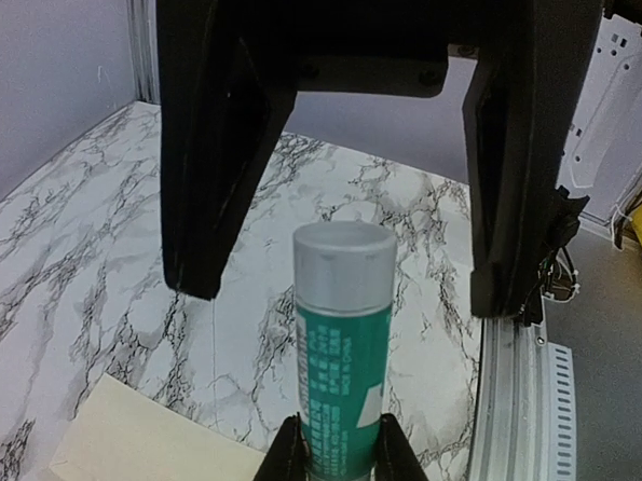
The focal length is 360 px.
Identify the one closer to the camera: pixel (x=187, y=426) or the cap @ (x=344, y=251).
=> The nearer one is the cap @ (x=344, y=251).
Which is the closer of the two, pixel (x=475, y=332) or the glue tube @ (x=341, y=386)?
=> Going with the glue tube @ (x=341, y=386).
Pixel (x=510, y=457) or pixel (x=56, y=324): which one is farther away from the camera?
=> The farther one is pixel (x=56, y=324).
Looking at this photo, is pixel (x=453, y=248) or pixel (x=109, y=114) farther from where the picture was taken?
=> Pixel (x=109, y=114) is the farther one.
How far away from the viewer does pixel (x=201, y=38) sit?
=> I'd say 6.1 cm.
What's the spatial distance between pixel (x=510, y=457) and the cap @ (x=344, y=251)?
=> I get 34.0 cm.
Kindly provide the distance between the glue tube @ (x=341, y=386) and pixel (x=453, y=248).
=> Best guess: 42.3 cm.
